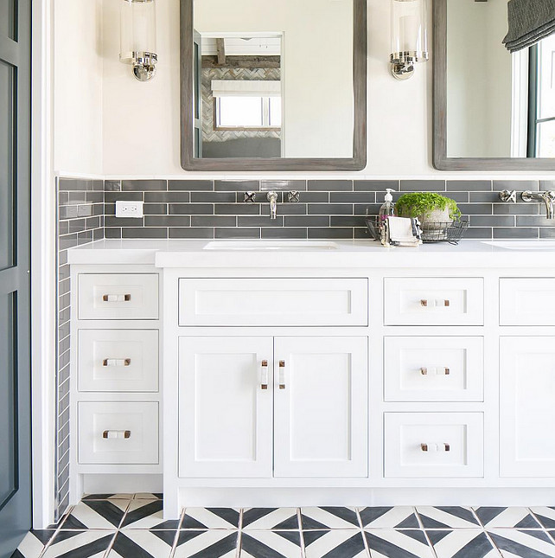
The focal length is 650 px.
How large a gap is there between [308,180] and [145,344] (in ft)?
3.33

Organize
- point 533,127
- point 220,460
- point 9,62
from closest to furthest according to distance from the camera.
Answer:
point 9,62
point 220,460
point 533,127

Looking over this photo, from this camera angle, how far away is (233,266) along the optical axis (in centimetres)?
220

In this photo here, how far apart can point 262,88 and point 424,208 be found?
85cm

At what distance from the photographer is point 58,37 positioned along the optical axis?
7.21ft

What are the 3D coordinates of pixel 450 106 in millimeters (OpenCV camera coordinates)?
(739, -734, 2775)

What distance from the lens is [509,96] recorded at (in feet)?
9.00

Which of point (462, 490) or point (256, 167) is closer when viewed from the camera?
point (462, 490)

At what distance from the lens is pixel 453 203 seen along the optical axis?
8.60 ft

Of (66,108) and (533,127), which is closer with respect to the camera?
(66,108)

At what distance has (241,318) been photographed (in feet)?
7.32

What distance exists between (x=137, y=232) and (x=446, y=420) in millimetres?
1510

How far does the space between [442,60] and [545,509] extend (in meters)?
1.82

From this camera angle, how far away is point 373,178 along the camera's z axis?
282 centimetres

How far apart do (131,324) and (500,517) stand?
1463 millimetres

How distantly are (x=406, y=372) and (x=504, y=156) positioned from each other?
1.12m

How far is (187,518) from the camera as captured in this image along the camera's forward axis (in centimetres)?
226

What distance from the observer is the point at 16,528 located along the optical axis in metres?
2.05

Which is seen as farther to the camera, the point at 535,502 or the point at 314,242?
the point at 314,242

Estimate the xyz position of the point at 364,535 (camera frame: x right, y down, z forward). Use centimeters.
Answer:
(29, 84, 214)

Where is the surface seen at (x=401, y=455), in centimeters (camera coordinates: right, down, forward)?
(43, 62, 227)

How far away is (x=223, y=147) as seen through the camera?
2.80 meters

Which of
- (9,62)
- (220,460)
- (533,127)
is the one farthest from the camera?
(533,127)
